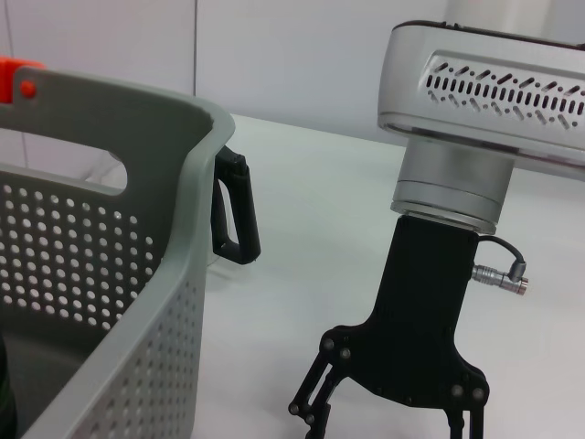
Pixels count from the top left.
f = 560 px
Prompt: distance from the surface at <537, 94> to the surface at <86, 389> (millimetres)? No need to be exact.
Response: 195 millimeters

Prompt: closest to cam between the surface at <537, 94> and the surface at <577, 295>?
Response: the surface at <537, 94>

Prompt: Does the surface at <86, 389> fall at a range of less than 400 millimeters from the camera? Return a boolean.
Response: true

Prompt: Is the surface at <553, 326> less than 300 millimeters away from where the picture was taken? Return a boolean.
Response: false

